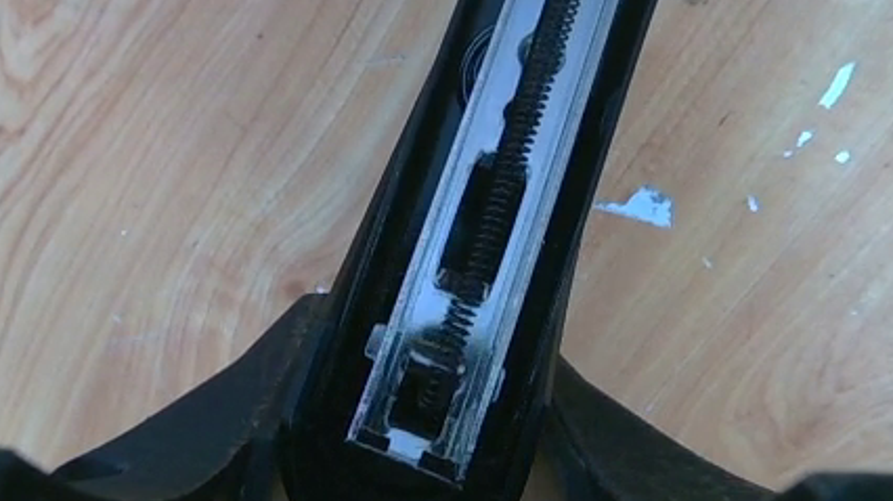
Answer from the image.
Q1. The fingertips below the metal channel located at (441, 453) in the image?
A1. No.

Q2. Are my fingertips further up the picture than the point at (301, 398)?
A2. Yes.

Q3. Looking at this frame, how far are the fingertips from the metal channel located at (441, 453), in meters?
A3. Looks like 0.049 meters.

